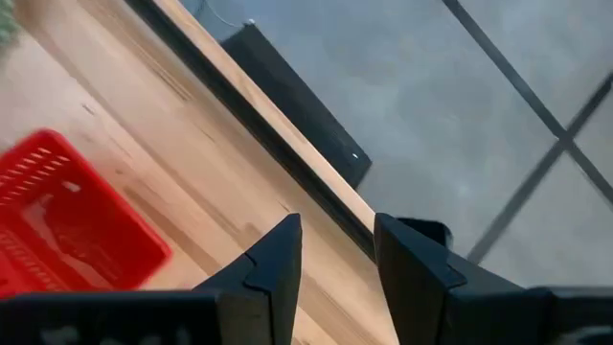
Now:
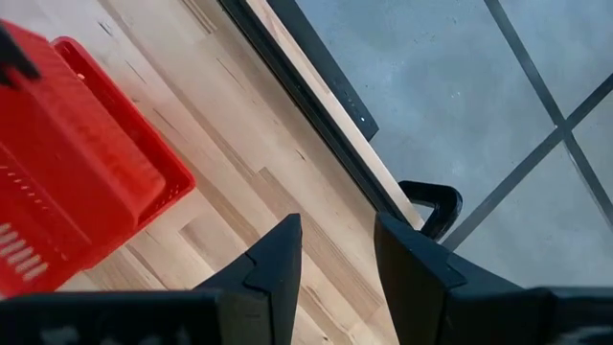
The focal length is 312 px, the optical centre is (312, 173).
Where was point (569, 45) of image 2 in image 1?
[555, 58]
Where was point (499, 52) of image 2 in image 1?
[487, 72]
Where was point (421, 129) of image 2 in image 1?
[420, 155]
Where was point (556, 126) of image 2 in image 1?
[557, 138]
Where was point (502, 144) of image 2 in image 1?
[504, 161]
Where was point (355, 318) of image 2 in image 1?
out of view
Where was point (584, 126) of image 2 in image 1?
[586, 134]
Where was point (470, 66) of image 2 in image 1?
[460, 89]
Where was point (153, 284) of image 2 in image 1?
out of view
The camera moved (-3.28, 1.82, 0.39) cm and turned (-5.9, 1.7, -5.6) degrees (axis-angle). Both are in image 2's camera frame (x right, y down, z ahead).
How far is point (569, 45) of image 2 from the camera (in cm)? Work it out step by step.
Match in image 1: (555, 58)
Lens distortion: small
Corrected for the turn = (555, 58) rotated by (5.9, -1.7, 5.6) degrees = (561, 48)
Disparity in x = 561 − 569 = -8 px, too small to triangulate
Depth by eye ≈ 149.3 cm
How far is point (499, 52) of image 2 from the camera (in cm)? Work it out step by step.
Match in image 1: (487, 72)
Lens distortion: small
Corrected for the turn = (487, 72) rotated by (5.9, -1.7, 5.6) degrees = (492, 55)
Disparity in x = 492 − 499 = -7 px, too small to triangulate
Depth by eye ≈ 138.6 cm
